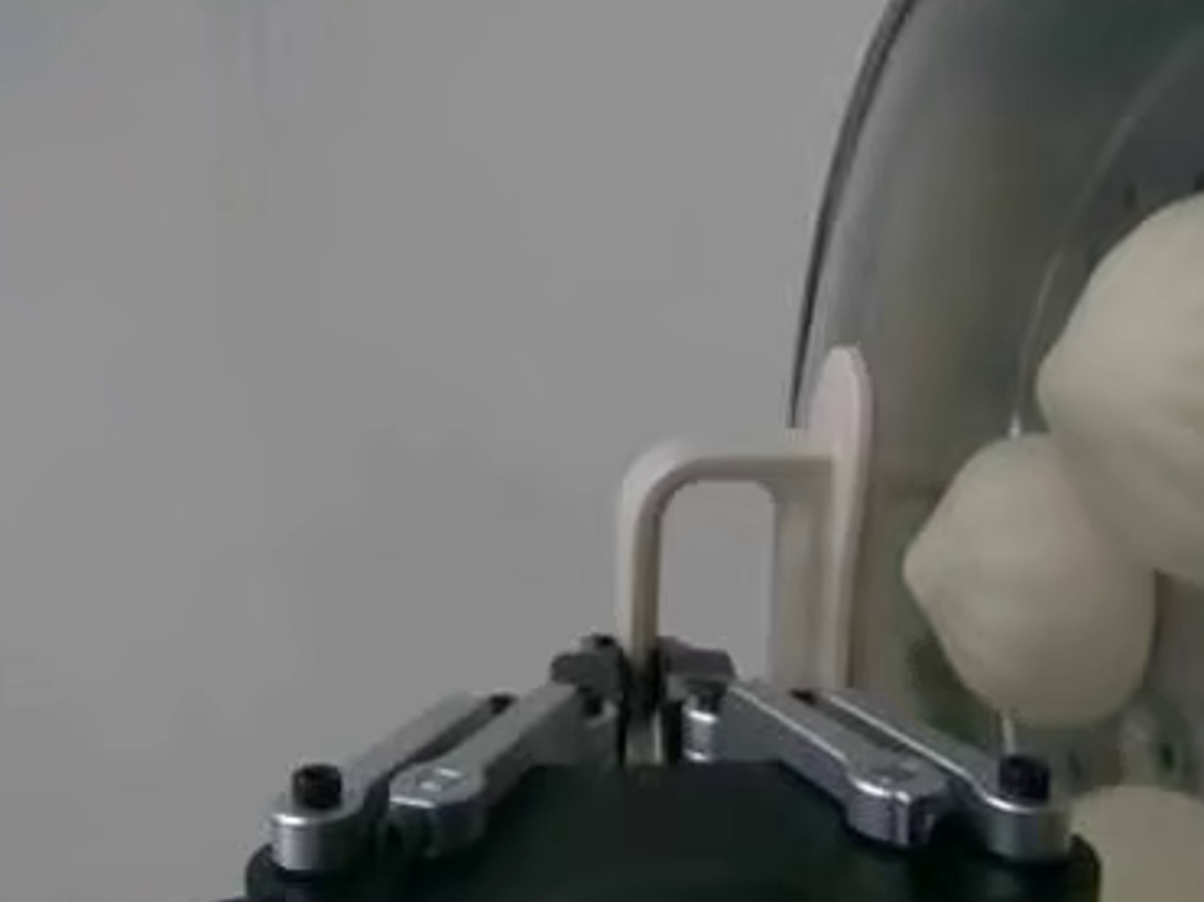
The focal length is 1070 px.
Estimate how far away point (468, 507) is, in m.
0.564
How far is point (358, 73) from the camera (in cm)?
52.1
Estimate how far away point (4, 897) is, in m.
0.610
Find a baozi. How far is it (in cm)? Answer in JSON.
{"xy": [1036, 598], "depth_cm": 26.0}
